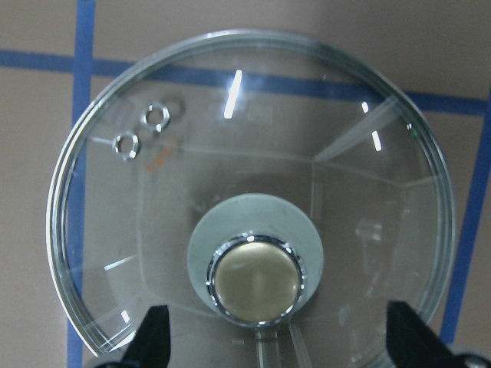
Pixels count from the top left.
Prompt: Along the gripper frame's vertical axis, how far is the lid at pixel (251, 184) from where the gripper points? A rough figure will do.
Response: You'd move 2 in up.

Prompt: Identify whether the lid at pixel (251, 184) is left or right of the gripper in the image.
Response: Left, no doubt.

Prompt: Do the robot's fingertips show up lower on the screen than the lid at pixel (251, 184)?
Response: Yes.

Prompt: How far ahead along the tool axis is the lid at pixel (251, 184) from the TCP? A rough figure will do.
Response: Approximately 2 in.

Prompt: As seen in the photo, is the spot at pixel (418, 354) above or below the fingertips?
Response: The spot at pixel (418, 354) appears below the fingertips in the photo.

